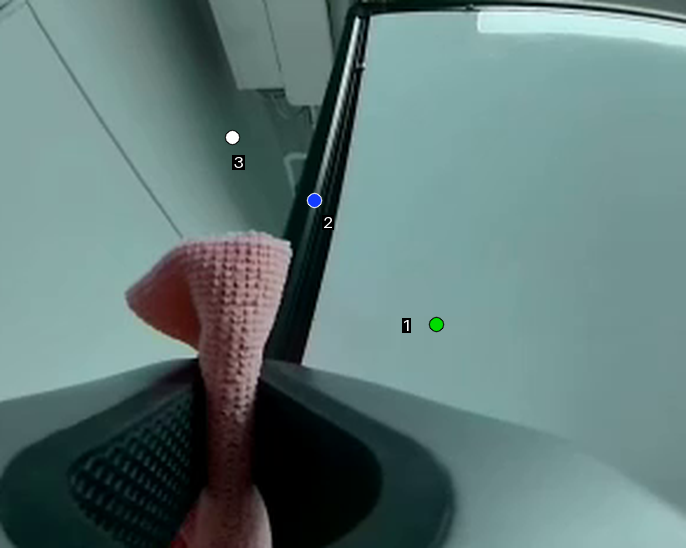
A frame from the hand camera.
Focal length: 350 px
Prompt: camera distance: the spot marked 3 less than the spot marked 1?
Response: no

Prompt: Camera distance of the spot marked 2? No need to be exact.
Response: Roughly 16 centimeters.

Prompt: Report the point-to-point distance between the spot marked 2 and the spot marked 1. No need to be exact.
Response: 7 centimeters

